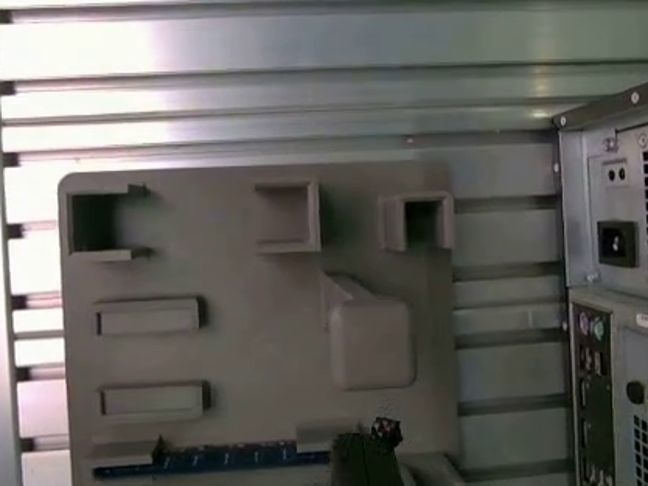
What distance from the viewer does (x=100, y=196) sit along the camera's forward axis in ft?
1.09

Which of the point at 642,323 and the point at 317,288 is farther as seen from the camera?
the point at 317,288

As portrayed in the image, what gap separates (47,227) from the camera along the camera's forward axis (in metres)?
0.34

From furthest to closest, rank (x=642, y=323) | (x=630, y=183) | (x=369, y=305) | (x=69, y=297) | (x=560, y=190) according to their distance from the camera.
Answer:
(x=560, y=190), (x=69, y=297), (x=630, y=183), (x=642, y=323), (x=369, y=305)

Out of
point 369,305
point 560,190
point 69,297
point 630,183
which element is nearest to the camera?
point 369,305

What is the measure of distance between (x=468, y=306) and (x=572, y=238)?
7.2cm

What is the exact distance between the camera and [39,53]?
13.26 inches

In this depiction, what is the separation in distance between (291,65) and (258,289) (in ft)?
0.42

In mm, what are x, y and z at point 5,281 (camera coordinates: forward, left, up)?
(341, 177, -21)

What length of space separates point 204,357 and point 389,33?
0.695 feet

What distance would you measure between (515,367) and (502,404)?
23mm

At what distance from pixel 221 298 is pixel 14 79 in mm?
167

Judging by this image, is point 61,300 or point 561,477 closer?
point 61,300

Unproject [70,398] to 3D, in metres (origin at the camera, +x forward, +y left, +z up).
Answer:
(0.340, 0.139, -0.085)

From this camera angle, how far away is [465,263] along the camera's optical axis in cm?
36.1

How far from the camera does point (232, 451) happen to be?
13.38 inches

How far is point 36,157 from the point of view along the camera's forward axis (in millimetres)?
340

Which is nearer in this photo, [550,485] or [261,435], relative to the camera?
[261,435]

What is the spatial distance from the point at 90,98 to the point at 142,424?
183mm

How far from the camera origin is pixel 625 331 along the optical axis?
0.30 metres

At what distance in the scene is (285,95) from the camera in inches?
13.70

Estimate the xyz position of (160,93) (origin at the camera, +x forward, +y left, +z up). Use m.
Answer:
(0.343, 0.092, 0.084)

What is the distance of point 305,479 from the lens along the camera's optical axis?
0.35 m
